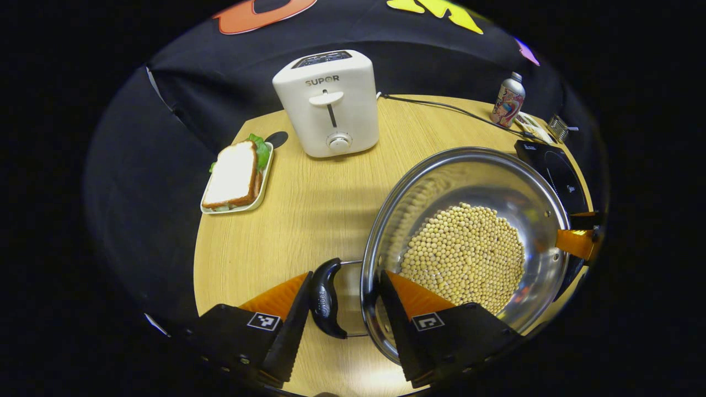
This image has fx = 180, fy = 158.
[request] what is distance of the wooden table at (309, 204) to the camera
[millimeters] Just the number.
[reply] 219
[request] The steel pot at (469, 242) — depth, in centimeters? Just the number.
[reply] 16.7
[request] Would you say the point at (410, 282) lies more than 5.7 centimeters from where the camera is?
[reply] yes
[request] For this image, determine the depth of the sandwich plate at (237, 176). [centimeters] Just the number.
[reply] 21.2
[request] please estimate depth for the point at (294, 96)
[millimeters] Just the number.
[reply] 149
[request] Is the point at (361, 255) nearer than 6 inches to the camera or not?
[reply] no
